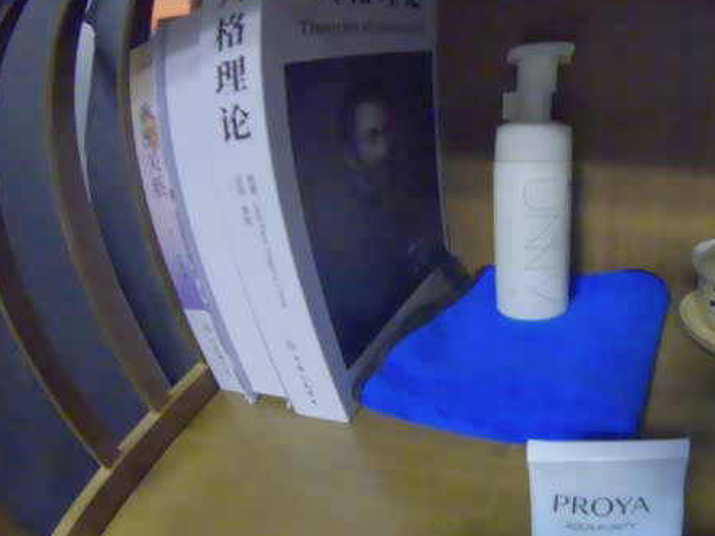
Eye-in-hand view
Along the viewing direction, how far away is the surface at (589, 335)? Depth: 22.2 cm.
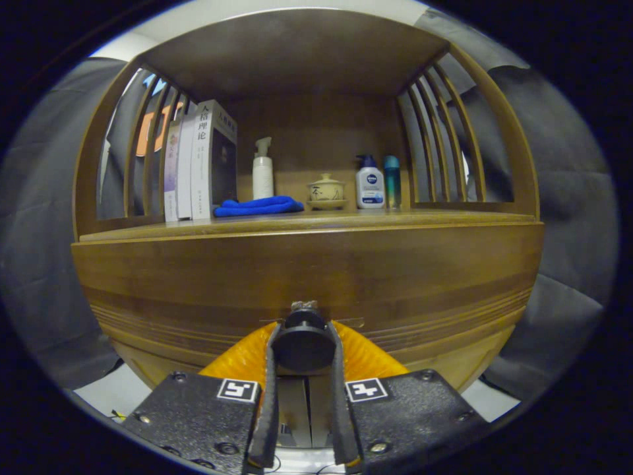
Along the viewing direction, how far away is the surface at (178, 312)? Depth: 15.2 cm.
